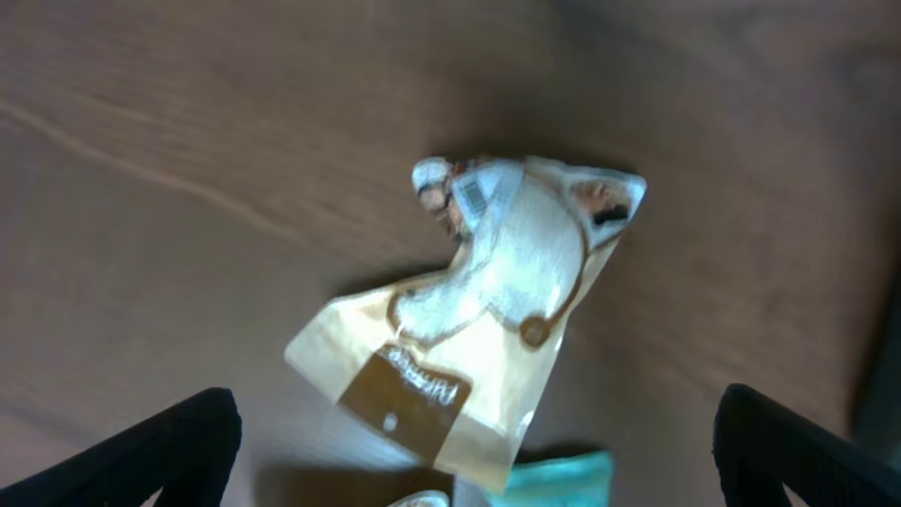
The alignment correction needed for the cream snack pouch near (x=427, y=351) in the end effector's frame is 0.6 in left and 4.3 in down.
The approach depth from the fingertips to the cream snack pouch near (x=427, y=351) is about 6.4 in.
